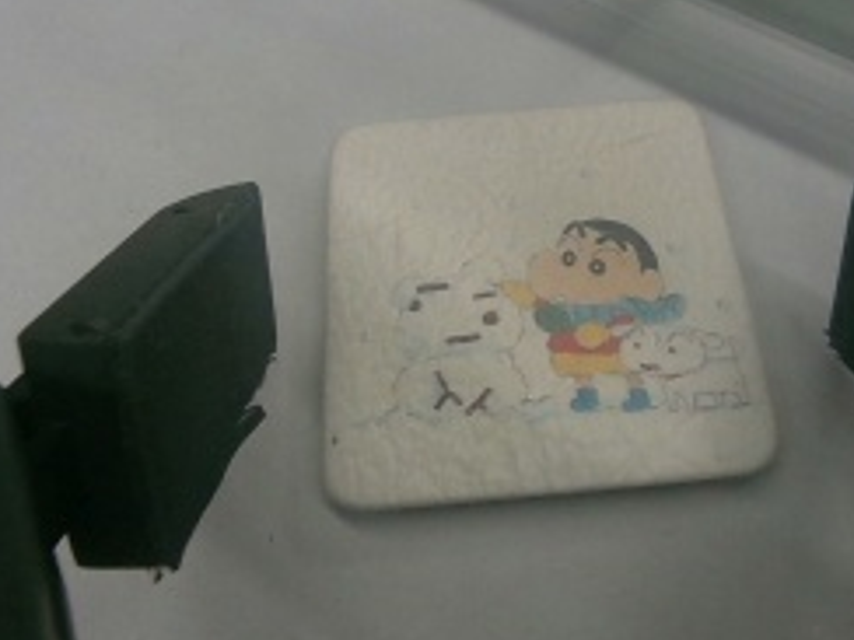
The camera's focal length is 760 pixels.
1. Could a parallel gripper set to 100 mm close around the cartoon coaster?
Yes.
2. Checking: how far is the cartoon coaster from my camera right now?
99 mm.
